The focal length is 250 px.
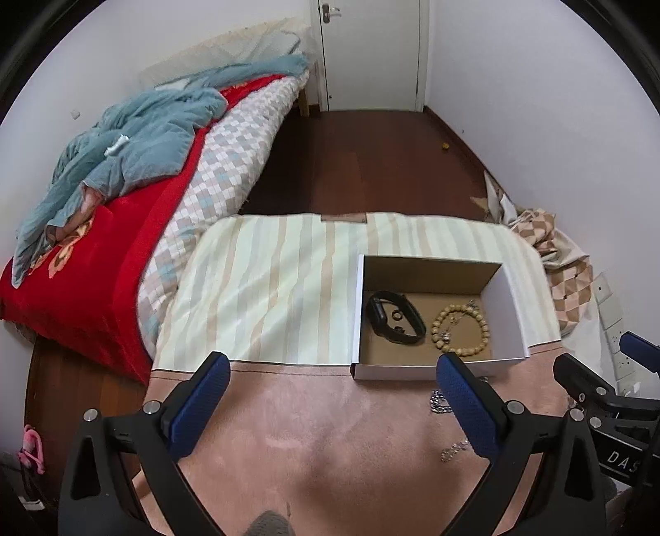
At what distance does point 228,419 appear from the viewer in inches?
9.27

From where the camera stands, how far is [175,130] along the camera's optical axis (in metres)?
0.486

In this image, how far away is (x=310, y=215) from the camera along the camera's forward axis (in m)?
0.414

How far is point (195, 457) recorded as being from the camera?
207mm

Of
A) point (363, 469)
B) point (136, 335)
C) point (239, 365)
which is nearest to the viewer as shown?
point (363, 469)

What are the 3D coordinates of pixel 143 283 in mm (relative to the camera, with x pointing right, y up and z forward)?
(-288, -7, 310)

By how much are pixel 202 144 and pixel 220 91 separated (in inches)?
39.28

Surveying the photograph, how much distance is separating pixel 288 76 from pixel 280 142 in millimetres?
490

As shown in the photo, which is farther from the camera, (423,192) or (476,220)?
(423,192)

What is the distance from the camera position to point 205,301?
0.322 m

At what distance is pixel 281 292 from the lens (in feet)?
1.058

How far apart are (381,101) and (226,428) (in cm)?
240.3

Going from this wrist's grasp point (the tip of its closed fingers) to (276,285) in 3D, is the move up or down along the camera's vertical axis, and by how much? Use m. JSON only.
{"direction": "up", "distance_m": 0.027}

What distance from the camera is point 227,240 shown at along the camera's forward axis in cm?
38.5

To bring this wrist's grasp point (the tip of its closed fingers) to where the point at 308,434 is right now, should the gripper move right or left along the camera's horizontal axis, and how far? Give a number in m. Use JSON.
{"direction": "left", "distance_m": 0.024}

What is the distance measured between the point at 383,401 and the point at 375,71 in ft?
7.499

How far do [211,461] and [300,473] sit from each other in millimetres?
104

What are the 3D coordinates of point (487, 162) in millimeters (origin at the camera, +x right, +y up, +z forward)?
(886, 668, 1127)

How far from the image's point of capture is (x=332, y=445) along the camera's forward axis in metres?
0.222

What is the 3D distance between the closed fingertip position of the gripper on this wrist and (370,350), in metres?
0.161

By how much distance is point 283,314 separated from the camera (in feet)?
0.960

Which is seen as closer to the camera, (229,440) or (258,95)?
(229,440)

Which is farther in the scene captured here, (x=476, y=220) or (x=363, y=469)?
(x=476, y=220)

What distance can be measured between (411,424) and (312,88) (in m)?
2.312

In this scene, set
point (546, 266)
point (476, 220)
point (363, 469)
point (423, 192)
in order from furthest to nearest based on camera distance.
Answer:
point (423, 192) > point (476, 220) > point (546, 266) > point (363, 469)

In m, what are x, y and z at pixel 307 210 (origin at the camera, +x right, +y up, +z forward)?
(-0.105, 0.303, 1.088)

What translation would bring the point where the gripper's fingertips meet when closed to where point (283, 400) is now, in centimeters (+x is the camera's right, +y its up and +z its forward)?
(-5.3, -9.8, 12.1)
